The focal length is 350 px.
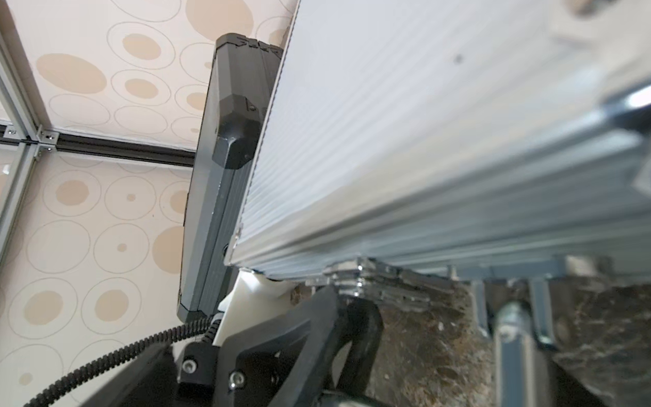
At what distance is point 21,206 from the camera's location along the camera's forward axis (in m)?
0.747

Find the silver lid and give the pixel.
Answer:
(465, 43)

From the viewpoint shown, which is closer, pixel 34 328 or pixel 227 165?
pixel 227 165

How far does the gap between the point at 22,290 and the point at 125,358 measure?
69.5 cm

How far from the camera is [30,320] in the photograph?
2.324ft

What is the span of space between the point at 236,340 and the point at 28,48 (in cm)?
68.7

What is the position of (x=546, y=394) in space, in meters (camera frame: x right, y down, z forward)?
(0.046, 0.037, 0.075)

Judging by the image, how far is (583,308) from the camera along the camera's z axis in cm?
12.4

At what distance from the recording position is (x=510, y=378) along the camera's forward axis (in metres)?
0.080

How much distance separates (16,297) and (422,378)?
82.2cm

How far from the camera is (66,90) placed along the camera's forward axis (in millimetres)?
680

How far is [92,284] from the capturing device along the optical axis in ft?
2.511

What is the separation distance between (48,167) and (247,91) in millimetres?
697

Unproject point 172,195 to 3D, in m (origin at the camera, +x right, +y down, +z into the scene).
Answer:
(-0.381, -0.024, 0.891)

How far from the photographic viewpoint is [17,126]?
710 millimetres

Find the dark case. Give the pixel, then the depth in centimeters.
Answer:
[224,176], 34.0 centimeters

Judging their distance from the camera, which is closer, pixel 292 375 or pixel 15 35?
pixel 292 375

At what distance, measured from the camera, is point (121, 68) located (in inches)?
25.27

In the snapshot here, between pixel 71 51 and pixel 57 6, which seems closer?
pixel 57 6
